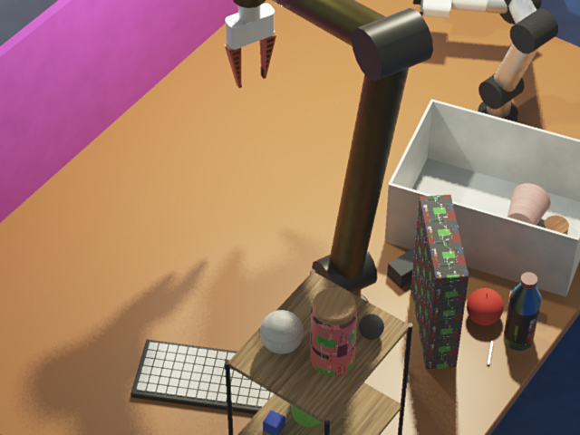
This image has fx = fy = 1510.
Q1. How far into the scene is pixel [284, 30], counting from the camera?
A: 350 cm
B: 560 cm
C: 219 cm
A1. A: 350 cm

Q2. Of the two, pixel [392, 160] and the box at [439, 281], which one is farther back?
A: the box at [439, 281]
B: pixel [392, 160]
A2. B: pixel [392, 160]

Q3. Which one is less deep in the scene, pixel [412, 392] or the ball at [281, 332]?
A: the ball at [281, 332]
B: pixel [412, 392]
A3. A: the ball at [281, 332]

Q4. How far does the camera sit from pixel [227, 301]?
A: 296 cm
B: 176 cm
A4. A: 296 cm

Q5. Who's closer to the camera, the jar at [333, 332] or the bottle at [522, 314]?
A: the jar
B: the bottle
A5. A: the jar

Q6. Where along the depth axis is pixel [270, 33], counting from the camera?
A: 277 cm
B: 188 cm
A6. A: 277 cm

